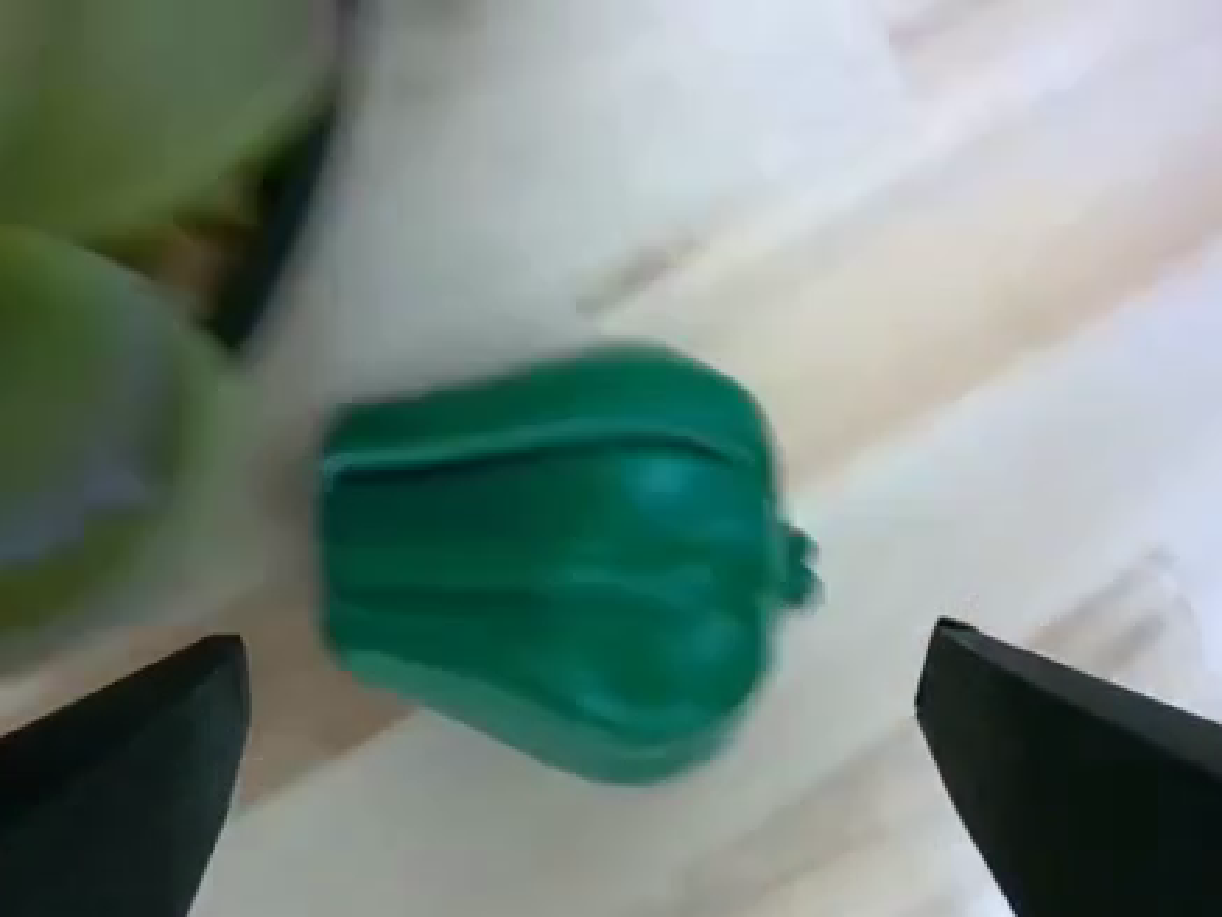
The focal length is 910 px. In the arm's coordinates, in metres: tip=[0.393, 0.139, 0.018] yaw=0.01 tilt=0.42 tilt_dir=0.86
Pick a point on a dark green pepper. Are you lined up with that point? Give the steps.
Dark green pepper: pixel (555, 560)
Spot straight below the gripper: (578, 670)
Error right in the picture ≈ -0.008 m
Error up in the picture ≈ 0.015 m
Picture right, in the arm's axes = (cos(yaw), sin(yaw)) = (cos(0.01), sin(0.01)) = (1.000, 0.010)
Picture up, in the arm's axes = (-sin(yaw), cos(yaw)) = (-0.010, 1.000)
Move = error right × picture right + error up × picture up = -0.008 × (1.000, 0.010) + 0.015 × (-0.010, 1.000) = (-0.008, 0.015) m
Goal = tip + move = (0.393, 0.139) + (-0.008, 0.015) = (0.385, 0.154) m
Length of the move = √((-0.008)² + 0.015²) = 0.017 m
Lined up (within 0.02 m)? 0.017 < 0.02, so yes
